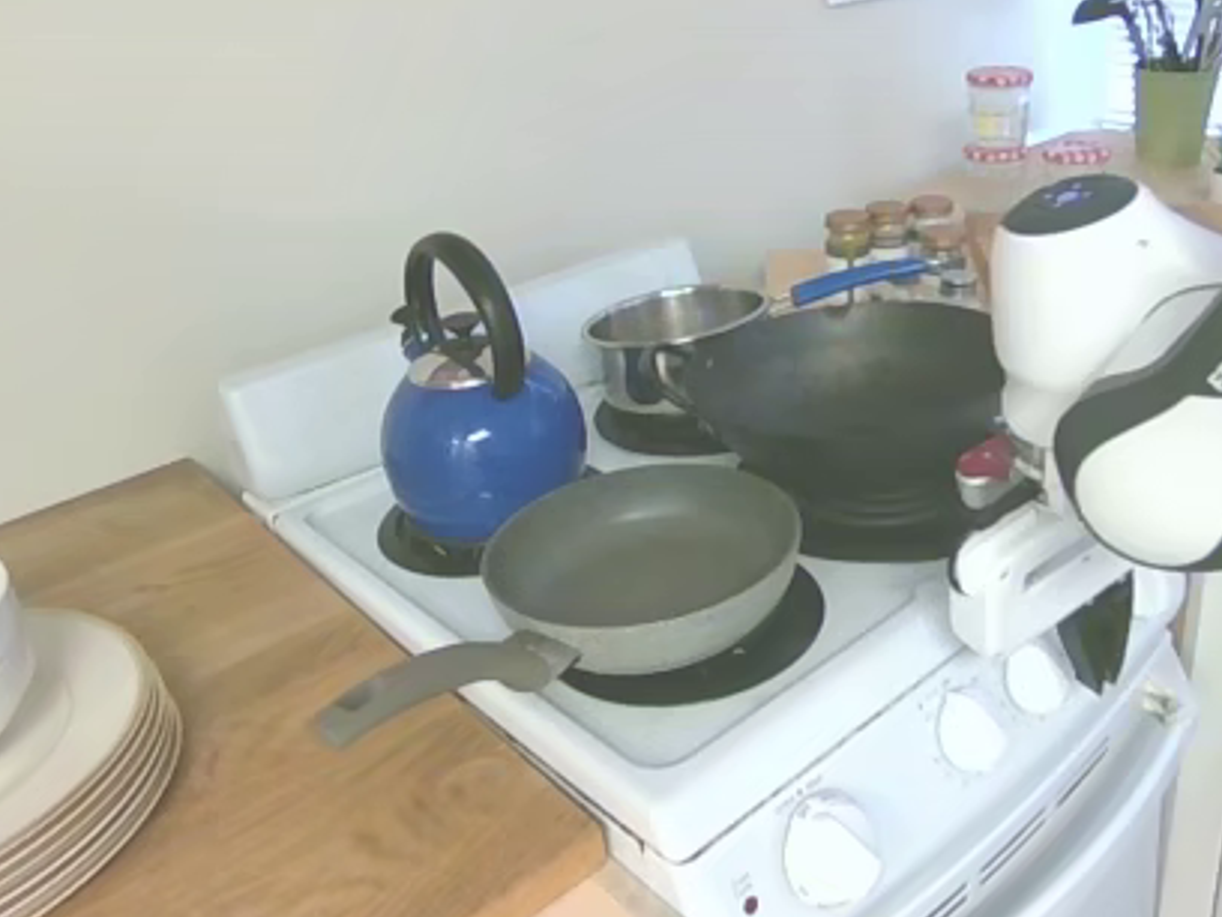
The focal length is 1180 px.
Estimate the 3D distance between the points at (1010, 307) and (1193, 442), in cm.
14.5
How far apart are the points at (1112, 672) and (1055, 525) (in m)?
0.16
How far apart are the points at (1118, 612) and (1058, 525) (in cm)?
11.5
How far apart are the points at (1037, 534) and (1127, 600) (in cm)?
12.5
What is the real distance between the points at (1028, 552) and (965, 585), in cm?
3.9
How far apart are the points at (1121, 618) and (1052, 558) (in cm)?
10.4
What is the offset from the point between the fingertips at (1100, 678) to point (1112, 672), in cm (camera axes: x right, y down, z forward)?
0.3, -0.8, -1.4
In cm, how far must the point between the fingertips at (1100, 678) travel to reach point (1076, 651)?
3.6
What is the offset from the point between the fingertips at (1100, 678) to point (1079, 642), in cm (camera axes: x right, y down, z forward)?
-2.4, -3.1, -3.1
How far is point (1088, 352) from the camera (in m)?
0.59
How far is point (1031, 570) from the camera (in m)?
0.66
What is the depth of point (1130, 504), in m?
0.50
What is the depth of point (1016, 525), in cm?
65.3
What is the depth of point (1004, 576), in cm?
64.4
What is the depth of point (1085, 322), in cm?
58.1
